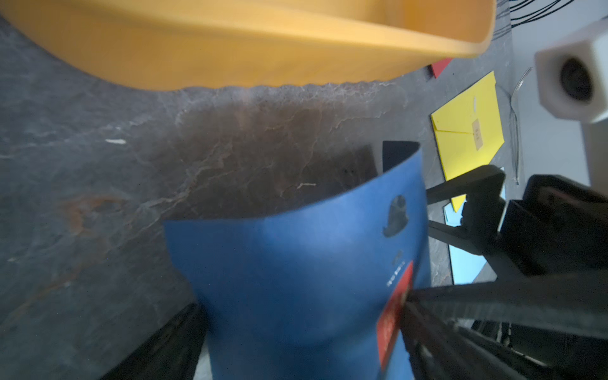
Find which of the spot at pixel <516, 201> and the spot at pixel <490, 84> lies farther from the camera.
My answer is the spot at pixel <490, 84>.
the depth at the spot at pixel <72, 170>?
It's roughly 7 cm from the lens.
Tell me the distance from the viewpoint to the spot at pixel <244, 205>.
It's 11 cm away.
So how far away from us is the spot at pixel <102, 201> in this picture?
The camera is 8 cm from the spot at pixel <102, 201>.
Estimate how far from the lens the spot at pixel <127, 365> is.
About 6 cm from the camera.
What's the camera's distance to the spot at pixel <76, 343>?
Looks like 7 cm.
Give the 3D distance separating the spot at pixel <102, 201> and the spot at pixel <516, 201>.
I get 25 cm.
